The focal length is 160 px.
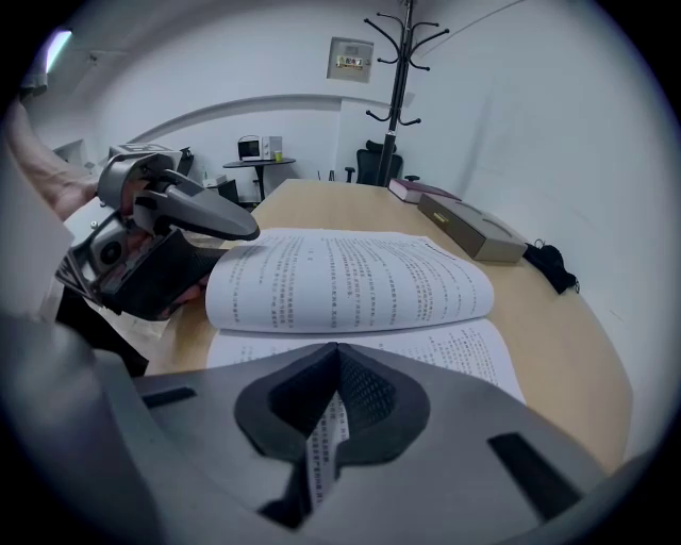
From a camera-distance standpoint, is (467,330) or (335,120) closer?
(467,330)

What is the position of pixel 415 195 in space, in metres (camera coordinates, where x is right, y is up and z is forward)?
(0.228, 0.212, 0.429)

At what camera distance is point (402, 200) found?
449 mm

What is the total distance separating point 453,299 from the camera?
0.396 feet

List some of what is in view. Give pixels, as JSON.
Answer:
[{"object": "book", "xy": [350, 277]}]

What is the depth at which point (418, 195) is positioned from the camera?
42.9 centimetres

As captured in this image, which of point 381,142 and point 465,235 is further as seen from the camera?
point 381,142

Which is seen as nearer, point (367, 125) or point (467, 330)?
point (467, 330)

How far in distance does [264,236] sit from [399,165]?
6.282ft

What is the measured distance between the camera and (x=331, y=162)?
1812mm

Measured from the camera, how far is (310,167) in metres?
1.838

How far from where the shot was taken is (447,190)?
95.1 cm

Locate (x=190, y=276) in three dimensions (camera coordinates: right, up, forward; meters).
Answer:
(-0.127, -0.008, 0.110)

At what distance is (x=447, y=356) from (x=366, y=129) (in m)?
2.221

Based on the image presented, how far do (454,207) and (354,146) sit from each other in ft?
6.113

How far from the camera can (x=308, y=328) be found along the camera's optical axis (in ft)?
0.412

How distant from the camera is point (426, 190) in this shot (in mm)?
447

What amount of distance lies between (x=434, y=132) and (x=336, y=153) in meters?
1.130
